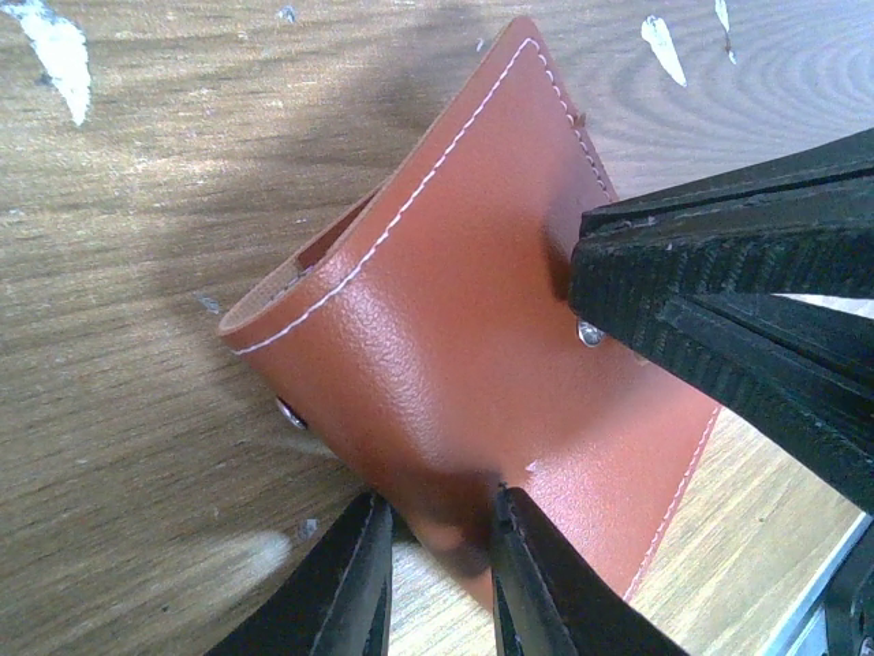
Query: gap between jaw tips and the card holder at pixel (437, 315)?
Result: 40 mm
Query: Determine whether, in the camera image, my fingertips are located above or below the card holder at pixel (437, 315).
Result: below
